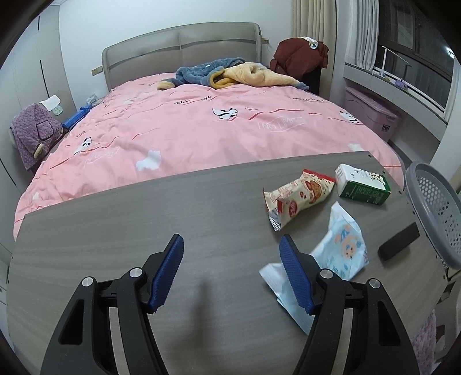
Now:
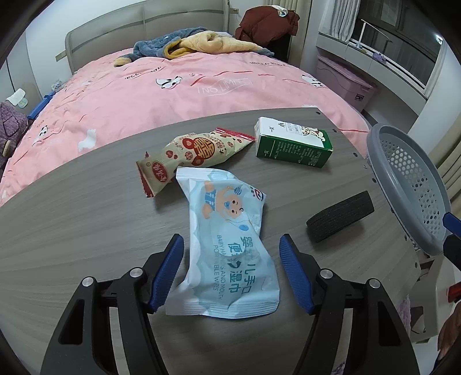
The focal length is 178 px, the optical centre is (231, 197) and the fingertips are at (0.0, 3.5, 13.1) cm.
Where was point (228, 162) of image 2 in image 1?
[324, 200]
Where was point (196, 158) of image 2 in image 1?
[314, 198]
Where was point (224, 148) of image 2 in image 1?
[325, 190]
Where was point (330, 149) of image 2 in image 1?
[389, 191]
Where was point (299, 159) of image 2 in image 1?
[368, 199]
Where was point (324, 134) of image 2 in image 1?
[383, 178]
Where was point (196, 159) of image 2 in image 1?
[313, 199]
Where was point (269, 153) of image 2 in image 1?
[349, 194]
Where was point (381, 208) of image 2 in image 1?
[421, 234]
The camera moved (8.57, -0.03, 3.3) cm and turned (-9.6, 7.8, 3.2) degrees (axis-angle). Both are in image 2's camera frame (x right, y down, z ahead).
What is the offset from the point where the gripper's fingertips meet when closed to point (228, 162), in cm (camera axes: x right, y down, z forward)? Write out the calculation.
Same point in image 1: (324, 200)
Lens distortion: too large to triangulate
Depth ≈ 17.7 cm
Right of the camera = (x - centre x) * depth / focal length = (228 - 231) * 17.7 / 178 = -0.3 cm
Down from the camera = (y - centre y) * depth / focal length = (162 - 197) * 17.7 / 178 = -3.5 cm
Offset = (right, down, depth) - fingertips = (-0.3, -3.5, 17.7) - (0.0, 3.5, 13.1) = (-0.3, -7.0, 4.6) cm
Between the fingers? no
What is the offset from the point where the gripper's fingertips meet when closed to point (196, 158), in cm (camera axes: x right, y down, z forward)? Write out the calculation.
Same point in image 1: (314, 198)
Lens distortion: too large to triangulate
Depth ≈ 14.0 cm
Right of the camera = (x - centre x) * depth / focal length = (196 - 231) * 14.0 / 178 = -2.8 cm
Down from the camera = (y - centre y) * depth / focal length = (158 - 197) * 14.0 / 178 = -3.1 cm
Offset = (right, down, depth) - fingertips = (-2.8, -3.1, 14.0) - (0.0, 3.5, 13.1) = (-2.8, -6.6, 0.9) cm
Between the fingers? no
